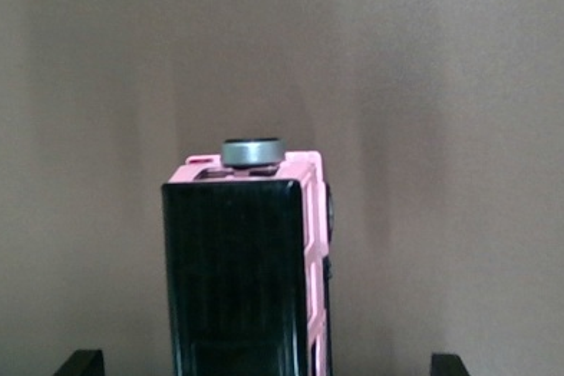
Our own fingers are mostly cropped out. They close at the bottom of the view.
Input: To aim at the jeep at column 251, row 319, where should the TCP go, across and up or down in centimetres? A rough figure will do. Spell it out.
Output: zero centimetres to the left, two centimetres up
